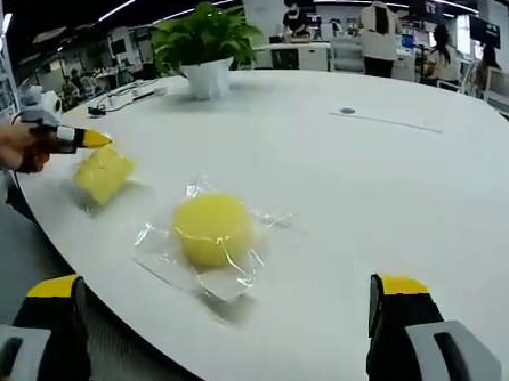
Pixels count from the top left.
Would a line sliding down from the top of the photo reach the potted plant before the round yellow silicone block located at x=211, y=224? Answer in JSON.
Answer: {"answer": "yes"}
Suppose a radar at the camera lens pinged once. Would the echo off the potted plant arrive after the echo off the round yellow silicone block located at x=211, y=224? Answer in JSON.
Answer: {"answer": "yes"}
Comparing closeness to the camera, which of these claims is a mistake: the round yellow silicone block located at x=211, y=224 is nearer or the potted plant is nearer? Answer in JSON.
Answer: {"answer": "the potted plant is nearer"}
